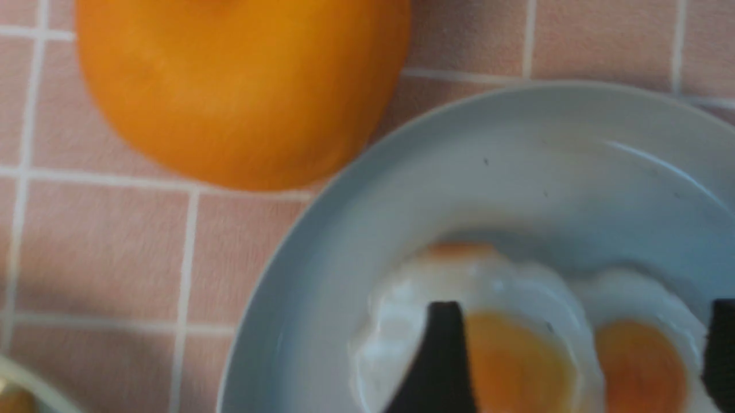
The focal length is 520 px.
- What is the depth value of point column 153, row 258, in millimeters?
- 157 mm.
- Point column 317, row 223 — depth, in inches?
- It's 5.7 in away.
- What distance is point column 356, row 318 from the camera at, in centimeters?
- 15.5 cm.
